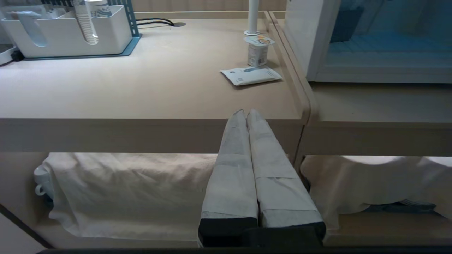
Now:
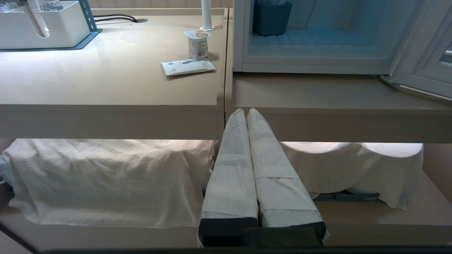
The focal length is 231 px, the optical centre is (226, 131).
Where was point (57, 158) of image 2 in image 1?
[98, 168]
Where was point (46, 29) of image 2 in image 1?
[94, 35]
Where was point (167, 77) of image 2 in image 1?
[234, 87]
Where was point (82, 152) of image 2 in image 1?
[124, 163]
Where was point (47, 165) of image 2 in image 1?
[88, 176]
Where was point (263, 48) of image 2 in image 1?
[336, 56]
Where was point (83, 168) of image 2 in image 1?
[126, 179]
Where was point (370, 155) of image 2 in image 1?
[431, 167]
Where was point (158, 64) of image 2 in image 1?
[217, 72]
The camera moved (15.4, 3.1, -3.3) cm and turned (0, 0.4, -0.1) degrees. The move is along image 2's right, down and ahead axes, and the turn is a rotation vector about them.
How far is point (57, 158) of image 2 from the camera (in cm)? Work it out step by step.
In image 1: (98, 168)
Lens distortion: small
Without the rotation = (98, 168) rotated by (0, -0.4, 0.1) degrees = (96, 168)
Parallax in x = 96 − 57 = 39 px
Pixels from centre = 96 − 226 = -130 px
Depth = (focal length × move right − pixels from centre × move ahead) ÷ parallax = (231 × 15.4 − (-130) × (-3.3)) ÷ 39 = (3557.4 − 429) ÷ 39 = 3128.4 ÷ 39 = 80.2 cm
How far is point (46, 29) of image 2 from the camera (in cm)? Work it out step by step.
In image 1: (94, 35)
Lens distortion: small
Without the rotation = (94, 35) rotated by (0, -0.4, 0.1) degrees = (92, 34)
Parallax in x = 92 − 46 = 46 px
Pixels from centre = 92 − 226 = -134 px
Depth = (focal length × move right − pixels from centre × move ahead) ÷ parallax = (231 × 15.4 − (-134) × (-3.3)) ÷ 46 = (3557.4 − 442.2) ÷ 46 = 3115.2 ÷ 46 = 67.7 cm
